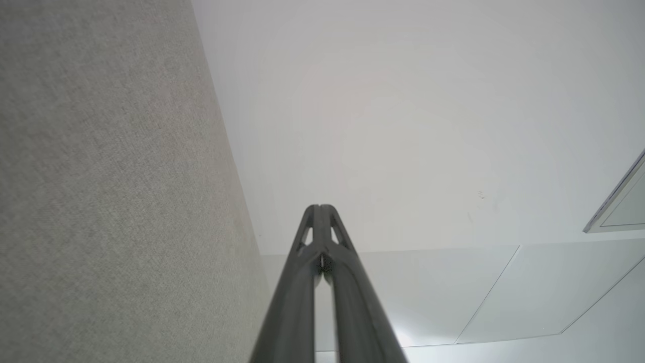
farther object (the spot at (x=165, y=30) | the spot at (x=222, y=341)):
the spot at (x=222, y=341)
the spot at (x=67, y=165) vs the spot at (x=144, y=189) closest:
the spot at (x=67, y=165)
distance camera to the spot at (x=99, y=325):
6.1in
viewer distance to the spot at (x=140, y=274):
7.5in
